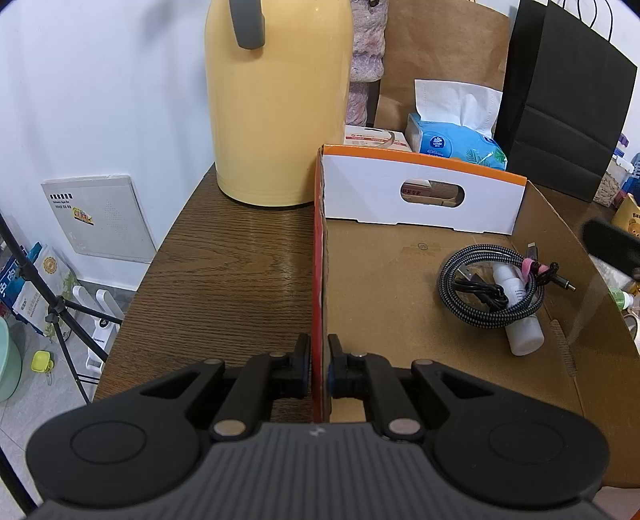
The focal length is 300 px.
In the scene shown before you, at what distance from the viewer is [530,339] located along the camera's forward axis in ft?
0.569

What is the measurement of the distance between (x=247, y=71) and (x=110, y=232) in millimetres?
805

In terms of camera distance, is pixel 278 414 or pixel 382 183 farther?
pixel 382 183

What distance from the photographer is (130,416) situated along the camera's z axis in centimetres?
5.3

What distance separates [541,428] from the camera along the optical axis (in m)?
0.046

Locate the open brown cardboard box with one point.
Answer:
[317, 280]

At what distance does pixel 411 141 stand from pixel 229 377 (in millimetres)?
393

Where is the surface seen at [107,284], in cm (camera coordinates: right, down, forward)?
(-82.4, 6.2, 94.9)

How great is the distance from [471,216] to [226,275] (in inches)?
9.50

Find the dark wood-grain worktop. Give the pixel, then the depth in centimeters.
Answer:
(239, 272), 23.5 centimeters

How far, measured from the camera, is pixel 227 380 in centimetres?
8.8

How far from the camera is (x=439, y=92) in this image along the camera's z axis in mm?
346

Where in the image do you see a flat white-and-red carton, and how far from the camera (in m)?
(376, 138), 0.375 m

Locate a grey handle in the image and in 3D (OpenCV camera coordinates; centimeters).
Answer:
(248, 25), at (-4.8, -16.4, 14.8)

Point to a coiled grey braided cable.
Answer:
(483,319)

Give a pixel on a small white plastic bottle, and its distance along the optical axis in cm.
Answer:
[522, 327], 18.1 cm

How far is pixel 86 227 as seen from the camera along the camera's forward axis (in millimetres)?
738

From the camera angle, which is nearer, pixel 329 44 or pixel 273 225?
pixel 329 44

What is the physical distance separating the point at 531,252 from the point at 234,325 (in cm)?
26.0

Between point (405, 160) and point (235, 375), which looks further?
point (405, 160)

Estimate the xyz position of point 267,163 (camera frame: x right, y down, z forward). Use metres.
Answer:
(-0.047, -0.094, 0.254)

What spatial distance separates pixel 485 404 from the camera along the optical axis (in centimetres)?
6.1

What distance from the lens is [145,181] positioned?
0.631 meters
